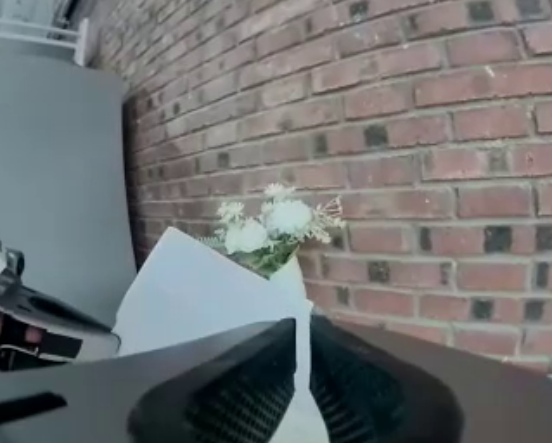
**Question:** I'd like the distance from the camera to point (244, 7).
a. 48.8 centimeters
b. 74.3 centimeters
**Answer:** a.

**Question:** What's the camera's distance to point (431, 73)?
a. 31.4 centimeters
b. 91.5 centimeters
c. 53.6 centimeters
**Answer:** a.

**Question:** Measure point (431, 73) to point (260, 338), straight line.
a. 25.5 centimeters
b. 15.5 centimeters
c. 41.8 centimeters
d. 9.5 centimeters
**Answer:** c.

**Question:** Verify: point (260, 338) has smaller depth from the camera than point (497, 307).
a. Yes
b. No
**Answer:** a.

